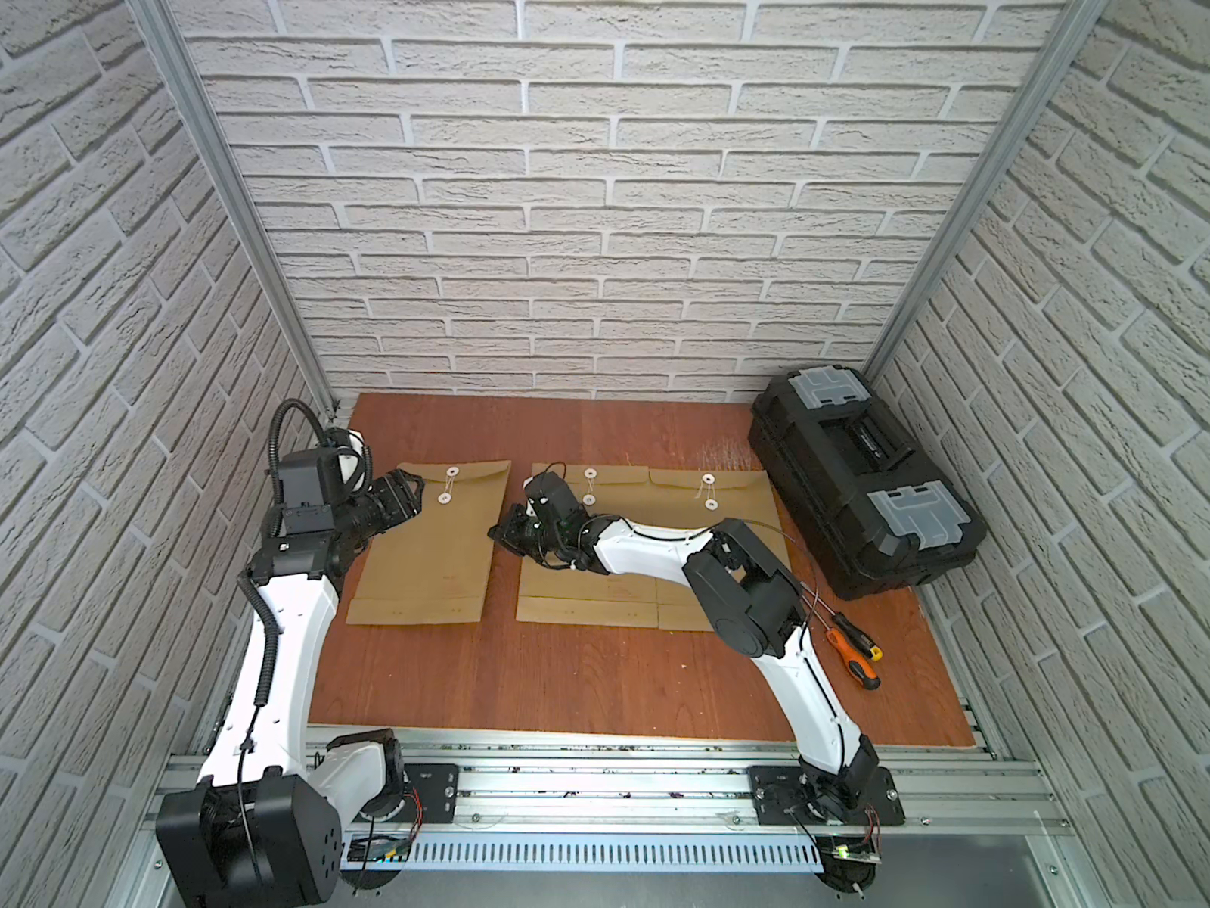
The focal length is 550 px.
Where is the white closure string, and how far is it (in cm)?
(707, 480), 109.6 cm
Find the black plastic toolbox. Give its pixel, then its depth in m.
(830, 451), 0.939 m
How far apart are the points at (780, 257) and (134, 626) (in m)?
1.15
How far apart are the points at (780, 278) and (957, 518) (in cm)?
51.0
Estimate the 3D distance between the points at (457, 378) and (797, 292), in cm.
72.0
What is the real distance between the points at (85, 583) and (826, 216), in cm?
118.8
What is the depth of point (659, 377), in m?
1.21
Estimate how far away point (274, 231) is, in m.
0.96
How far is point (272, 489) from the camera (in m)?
1.05
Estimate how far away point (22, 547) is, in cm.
55.5
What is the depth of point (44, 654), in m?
0.58
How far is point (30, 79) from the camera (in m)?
0.56
